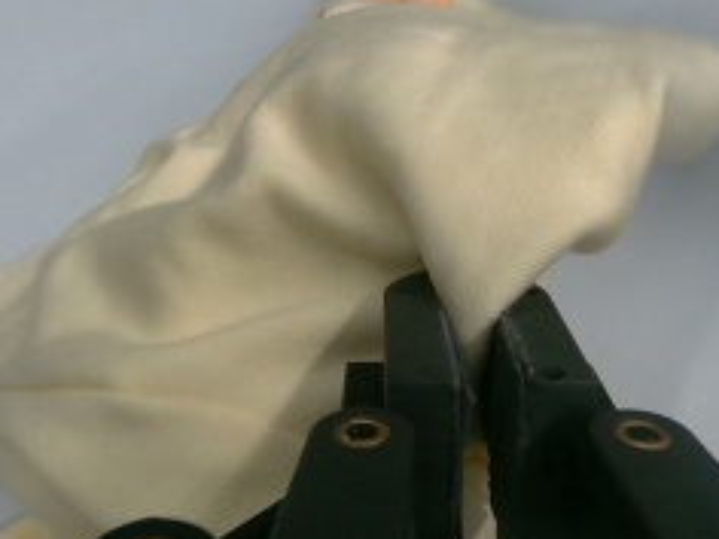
the spot at (507, 217) distance from the cloth @ (367, 181) ... 0.028 m
the spot at (223, 269) distance from the spot at (376, 455) ... 0.066 m
the spot at (385, 129) distance from the spot at (7, 25) ... 0.247 m
the spot at (519, 321) distance from the spot at (516, 245) ... 0.011 m
farther from camera (the spot at (7, 25) vs the spot at (507, 217)) ... the spot at (7, 25)
